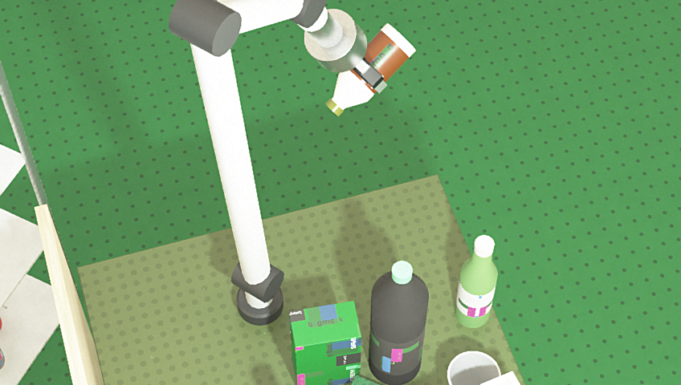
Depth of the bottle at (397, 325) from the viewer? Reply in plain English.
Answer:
Looking through the camera, the bottle at (397, 325) is about 203 centimetres away.
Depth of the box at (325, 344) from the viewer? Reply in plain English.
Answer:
The box at (325, 344) sits 208 centimetres from the camera.
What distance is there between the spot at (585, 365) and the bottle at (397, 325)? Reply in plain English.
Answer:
The real-world distance between the spot at (585, 365) and the bottle at (397, 325) is approximately 109 centimetres.
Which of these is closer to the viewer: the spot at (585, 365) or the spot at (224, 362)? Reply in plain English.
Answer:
Of the spot at (585, 365) and the spot at (224, 362), the one in front from the camera's view is the spot at (224, 362).
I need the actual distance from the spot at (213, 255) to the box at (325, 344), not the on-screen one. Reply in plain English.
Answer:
The vector from the spot at (213, 255) to the box at (325, 344) has a length of 36 centimetres.
